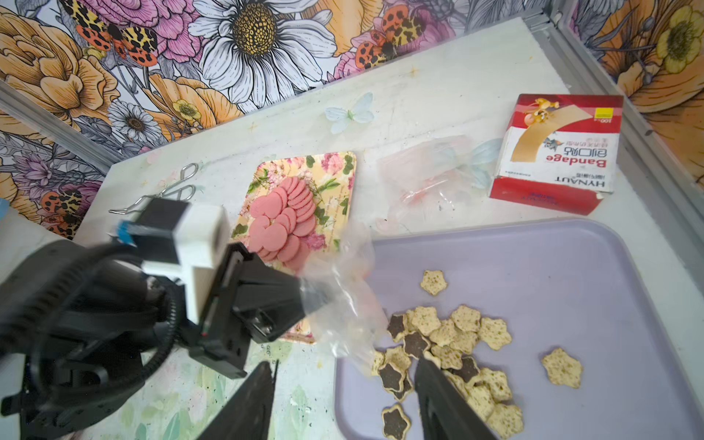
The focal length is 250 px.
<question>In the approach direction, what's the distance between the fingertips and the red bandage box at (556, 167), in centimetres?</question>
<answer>Around 21.9 cm to go.</answer>
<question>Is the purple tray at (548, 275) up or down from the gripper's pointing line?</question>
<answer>Move the gripper down.</answer>
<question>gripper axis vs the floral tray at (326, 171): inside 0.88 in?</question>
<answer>no</answer>
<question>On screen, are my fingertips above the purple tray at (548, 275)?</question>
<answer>No.</answer>
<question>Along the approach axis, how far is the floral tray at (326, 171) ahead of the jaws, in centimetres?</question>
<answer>I'd say 37.4 cm.</answer>
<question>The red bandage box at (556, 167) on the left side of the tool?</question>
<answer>no</answer>
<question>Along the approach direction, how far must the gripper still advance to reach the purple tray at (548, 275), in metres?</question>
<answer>Approximately 0.161 m.</answer>
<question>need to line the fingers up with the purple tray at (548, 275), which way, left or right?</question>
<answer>Looks like right.</answer>
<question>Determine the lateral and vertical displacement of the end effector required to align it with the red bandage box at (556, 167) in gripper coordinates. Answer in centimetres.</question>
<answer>It's 23.7 cm right and 2.3 cm up.</answer>
